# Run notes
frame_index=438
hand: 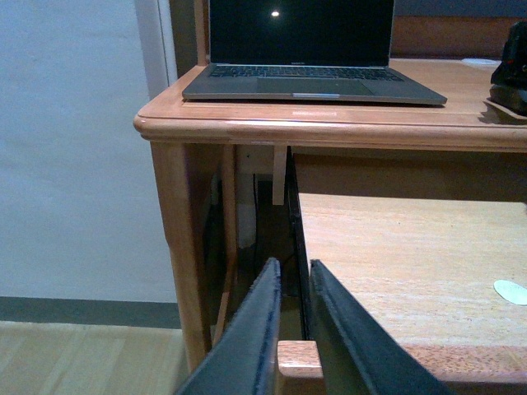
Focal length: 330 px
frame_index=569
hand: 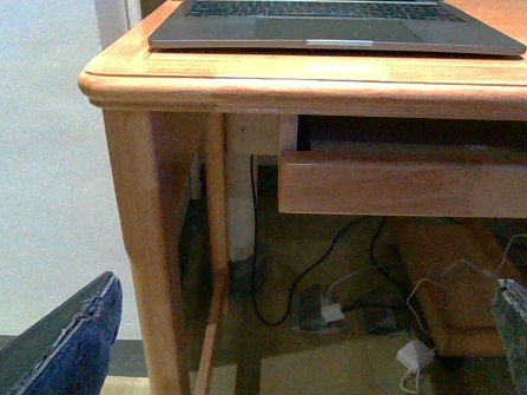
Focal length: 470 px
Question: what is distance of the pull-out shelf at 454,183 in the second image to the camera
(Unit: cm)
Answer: 36.1cm

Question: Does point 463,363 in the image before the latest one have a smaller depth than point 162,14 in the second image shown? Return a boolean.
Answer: true

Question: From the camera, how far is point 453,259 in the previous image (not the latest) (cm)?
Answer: 27.3cm

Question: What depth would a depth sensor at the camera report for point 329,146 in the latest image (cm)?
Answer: 37.5cm

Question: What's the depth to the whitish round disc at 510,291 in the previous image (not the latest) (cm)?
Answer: 24.3cm

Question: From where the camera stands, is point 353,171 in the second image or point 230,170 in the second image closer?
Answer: point 353,171 in the second image

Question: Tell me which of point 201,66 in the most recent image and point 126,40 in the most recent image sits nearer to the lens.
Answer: point 201,66 in the most recent image

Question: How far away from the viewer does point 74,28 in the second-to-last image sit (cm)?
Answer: 55.3cm

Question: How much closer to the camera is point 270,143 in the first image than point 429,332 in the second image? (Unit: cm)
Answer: 73.1cm

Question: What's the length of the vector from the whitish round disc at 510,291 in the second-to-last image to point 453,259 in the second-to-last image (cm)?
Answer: 4.4cm

